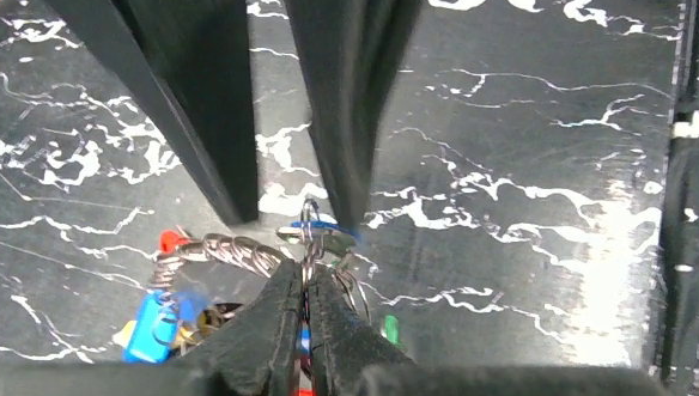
### Find the depth of the spot at pixel (131, 20). [m]
0.095

### From the camera, how far is the spot at pixel (204, 113), in m?
0.119

### please estimate depth for the spot at pixel (79, 95)
[m]
0.340

### Quick one: the spot at pixel (131, 29) or the spot at pixel (625, 54), which is farther out from the camera?
spot at pixel (625, 54)

### Check whether the distance from the camera to the spot at pixel (347, 212) is below 0.25m.
yes

### What's the distance to the spot at pixel (243, 336) from the camera position, in m?
0.087

